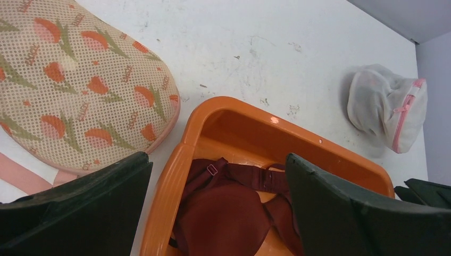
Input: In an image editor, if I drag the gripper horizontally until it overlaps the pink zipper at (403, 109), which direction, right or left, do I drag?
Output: right
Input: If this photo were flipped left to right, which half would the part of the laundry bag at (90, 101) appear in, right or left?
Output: right
